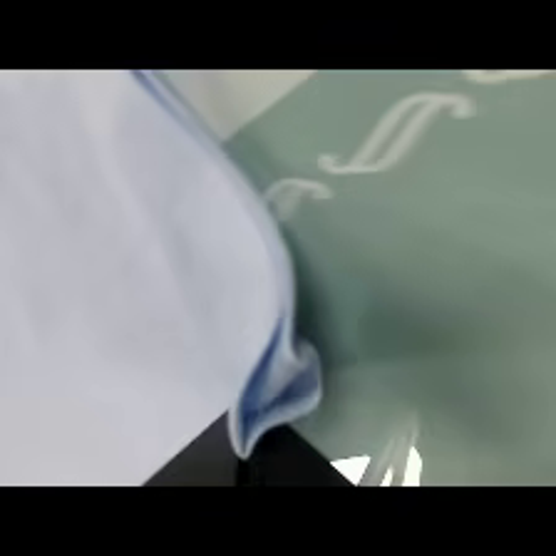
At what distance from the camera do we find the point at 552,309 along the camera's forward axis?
0.133 m

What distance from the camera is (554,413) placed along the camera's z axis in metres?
0.144

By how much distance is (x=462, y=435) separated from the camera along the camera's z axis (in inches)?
6.38

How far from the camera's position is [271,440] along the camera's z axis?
0.522ft

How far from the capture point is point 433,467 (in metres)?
0.173

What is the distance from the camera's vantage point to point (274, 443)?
0.517 ft

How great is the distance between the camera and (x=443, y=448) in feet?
0.550

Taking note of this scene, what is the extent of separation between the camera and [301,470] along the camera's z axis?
139 mm

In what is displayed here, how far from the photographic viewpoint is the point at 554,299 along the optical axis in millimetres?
132
